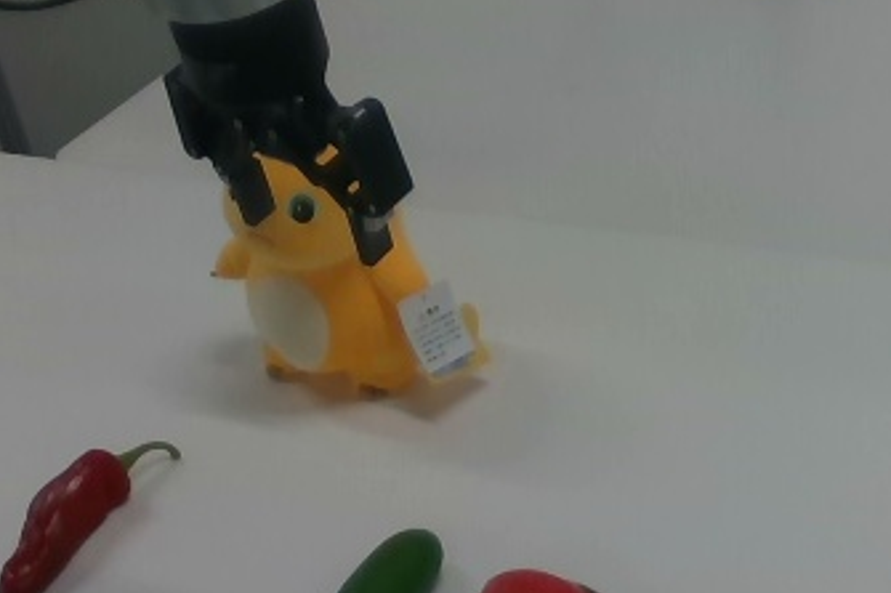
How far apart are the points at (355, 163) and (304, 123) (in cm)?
3.5
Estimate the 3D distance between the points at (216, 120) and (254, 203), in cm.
5.2
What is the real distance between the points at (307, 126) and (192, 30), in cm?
7.7
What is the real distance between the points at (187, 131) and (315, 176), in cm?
10.3
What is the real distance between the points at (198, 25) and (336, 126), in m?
0.09
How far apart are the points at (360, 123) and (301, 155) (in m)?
0.04
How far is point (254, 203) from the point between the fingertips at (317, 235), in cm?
4.5
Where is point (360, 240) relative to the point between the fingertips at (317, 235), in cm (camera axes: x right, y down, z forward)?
3.0, 0.5, -4.4
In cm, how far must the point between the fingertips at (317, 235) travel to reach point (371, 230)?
6.1
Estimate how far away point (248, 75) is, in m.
0.82
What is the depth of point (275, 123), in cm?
86.0
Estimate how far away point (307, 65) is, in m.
0.83
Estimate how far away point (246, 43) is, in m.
0.81
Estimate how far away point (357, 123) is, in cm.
83.4
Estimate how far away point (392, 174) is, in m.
0.87
